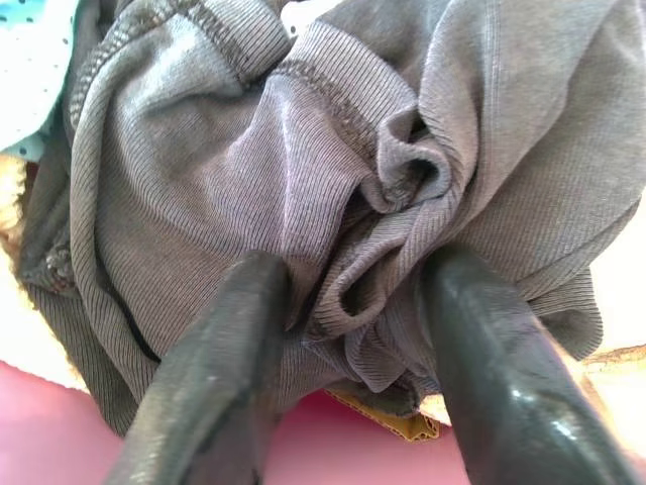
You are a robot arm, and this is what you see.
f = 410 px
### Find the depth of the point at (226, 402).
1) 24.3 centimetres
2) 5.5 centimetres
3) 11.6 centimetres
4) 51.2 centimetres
2

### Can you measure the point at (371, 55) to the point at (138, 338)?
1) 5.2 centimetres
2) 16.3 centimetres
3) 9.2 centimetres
3

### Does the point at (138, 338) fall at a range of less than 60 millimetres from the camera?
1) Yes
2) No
2

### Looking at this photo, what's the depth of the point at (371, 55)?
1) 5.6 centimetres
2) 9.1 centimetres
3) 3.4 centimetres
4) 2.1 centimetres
2

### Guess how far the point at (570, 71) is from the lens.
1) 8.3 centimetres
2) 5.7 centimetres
1

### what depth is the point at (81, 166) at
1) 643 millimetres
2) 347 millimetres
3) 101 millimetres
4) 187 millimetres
3

